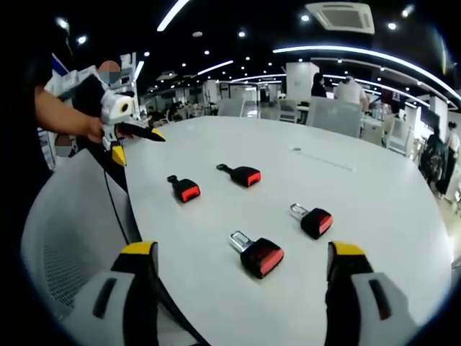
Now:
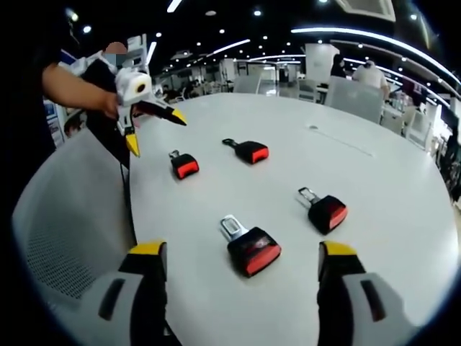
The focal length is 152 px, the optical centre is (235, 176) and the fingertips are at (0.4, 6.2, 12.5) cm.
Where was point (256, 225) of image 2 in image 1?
[261, 236]
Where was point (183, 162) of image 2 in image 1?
[186, 187]
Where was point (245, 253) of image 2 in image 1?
[256, 259]
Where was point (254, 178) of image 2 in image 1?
[250, 199]
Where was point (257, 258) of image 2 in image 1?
[266, 262]
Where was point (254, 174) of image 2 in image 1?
[250, 196]
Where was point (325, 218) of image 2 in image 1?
[315, 226]
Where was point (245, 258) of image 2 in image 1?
[256, 263]
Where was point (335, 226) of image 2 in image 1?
[323, 232]
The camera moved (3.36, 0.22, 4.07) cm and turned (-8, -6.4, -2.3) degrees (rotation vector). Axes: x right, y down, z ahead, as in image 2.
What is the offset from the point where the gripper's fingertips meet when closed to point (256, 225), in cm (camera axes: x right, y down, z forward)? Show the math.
Same point in image 1: (261, 236)
Lens distortion: too large to triangulate
Estimated depth ≈ 20.2 cm
Right of the camera ≈ 2.8 cm
Down from the camera ≈ 6.7 cm
Offset = (right, down, depth) − fingertips = (2.8, 6.7, 20.2) − (0.4, 6.2, 12.5) = (2.4, 0.5, 7.7) cm
Between the fingers? no
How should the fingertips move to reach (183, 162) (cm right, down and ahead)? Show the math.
Same point in image 1: (186, 187)
Lens distortion: small
With the camera's turn undone = (186, 187) rotated by (8, 6.4, 2.3) degrees = (204, 164)
Disparity in x = 204 − 183 = 21 px
Pixels from centre = 204 − 235 = -31 px
Depth = (focal length × move right − pixels from centre × move ahead) ÷ disparity = (152 × 3.36 − (-31) × 4.07) ÷ 21 = (510.72 − (-126.17)) ÷ 21 = 636.89 ÷ 21 = 30.3 cm
Right of the camera ≈ -10.9 cm
Down from the camera ≈ -2.9 cm
Offset = (right, down, depth) − fingertips = (-10.9, -2.9, 30.3) − (0.4, 6.2, 12.5) = (-11.3, -9.1, 17.8) cm
Between the fingers? no
